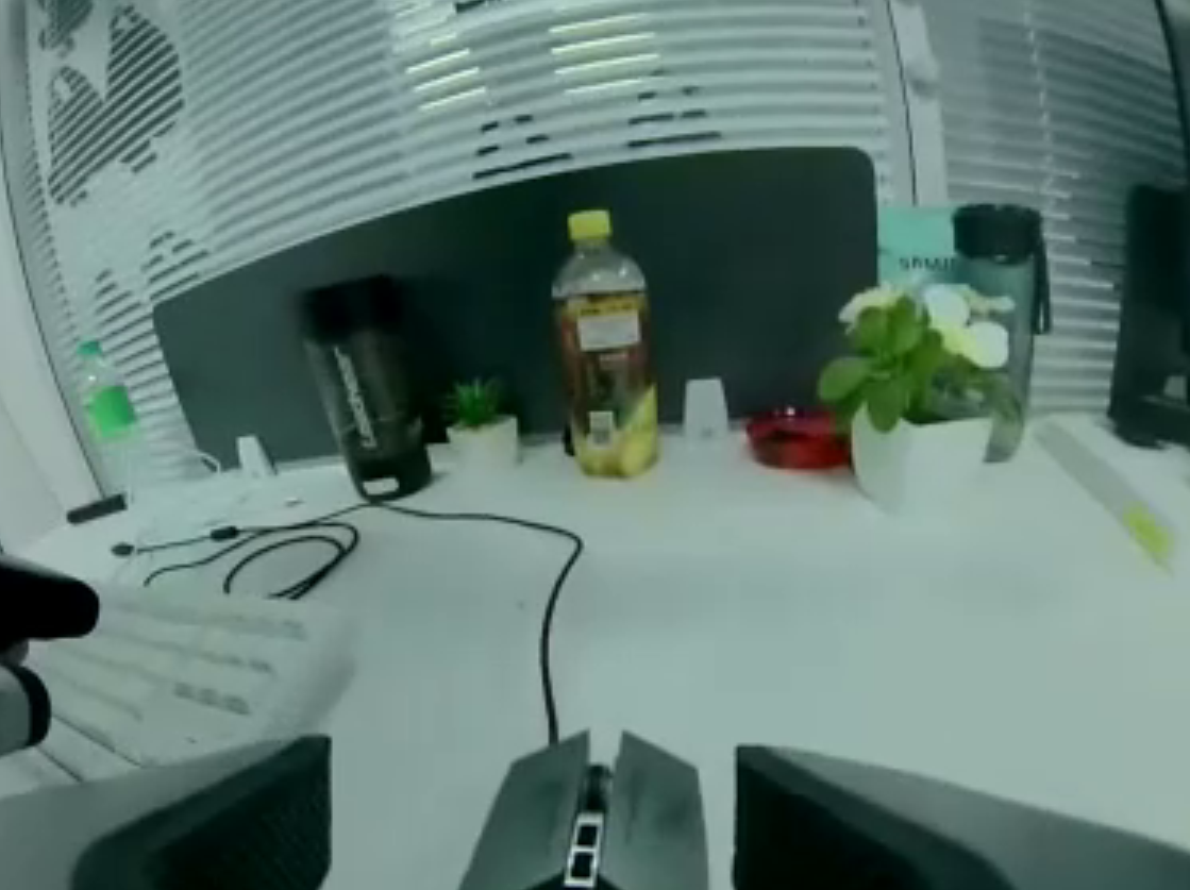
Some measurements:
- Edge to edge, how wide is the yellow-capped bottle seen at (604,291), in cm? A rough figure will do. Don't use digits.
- six centimetres
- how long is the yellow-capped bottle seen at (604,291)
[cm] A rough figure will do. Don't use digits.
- twenty centimetres
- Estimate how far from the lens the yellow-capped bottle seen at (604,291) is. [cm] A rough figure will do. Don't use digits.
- thirty-two centimetres
